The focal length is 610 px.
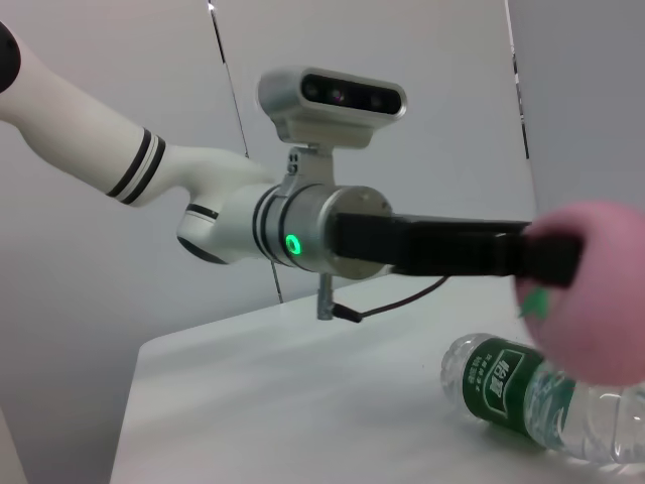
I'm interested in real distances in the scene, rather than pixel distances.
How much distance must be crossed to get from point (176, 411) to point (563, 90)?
1.988 feet

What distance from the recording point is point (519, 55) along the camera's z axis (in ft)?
2.818

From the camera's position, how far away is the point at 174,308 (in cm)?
84.4

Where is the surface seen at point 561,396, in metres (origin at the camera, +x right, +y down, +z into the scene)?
(0.140, 0.092, 0.370)

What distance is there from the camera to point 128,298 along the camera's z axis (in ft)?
2.709

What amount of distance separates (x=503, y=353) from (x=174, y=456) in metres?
0.273

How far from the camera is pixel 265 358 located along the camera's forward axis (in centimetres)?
66.7

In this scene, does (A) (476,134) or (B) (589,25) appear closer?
(B) (589,25)

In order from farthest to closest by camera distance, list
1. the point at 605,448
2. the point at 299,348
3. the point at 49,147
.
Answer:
the point at 299,348 > the point at 49,147 > the point at 605,448

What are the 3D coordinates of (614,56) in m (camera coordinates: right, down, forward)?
(0.317, -0.208, 0.687)

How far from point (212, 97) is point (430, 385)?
0.481m

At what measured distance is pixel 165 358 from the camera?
73.3cm

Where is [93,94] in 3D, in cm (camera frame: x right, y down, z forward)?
(-29.5, -18.7, 77.0)

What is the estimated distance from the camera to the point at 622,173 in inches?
28.52

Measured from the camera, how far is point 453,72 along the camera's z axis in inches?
33.84

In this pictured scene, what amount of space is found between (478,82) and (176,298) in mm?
520

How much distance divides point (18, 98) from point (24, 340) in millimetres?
478

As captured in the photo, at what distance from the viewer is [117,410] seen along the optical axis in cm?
84.8

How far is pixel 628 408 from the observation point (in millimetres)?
352

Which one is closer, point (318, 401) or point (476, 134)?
point (318, 401)

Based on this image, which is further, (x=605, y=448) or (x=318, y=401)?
(x=318, y=401)

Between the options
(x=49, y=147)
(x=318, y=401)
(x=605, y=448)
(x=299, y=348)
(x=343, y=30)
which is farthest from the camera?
(x=343, y=30)

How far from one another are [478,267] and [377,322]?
1.366 feet
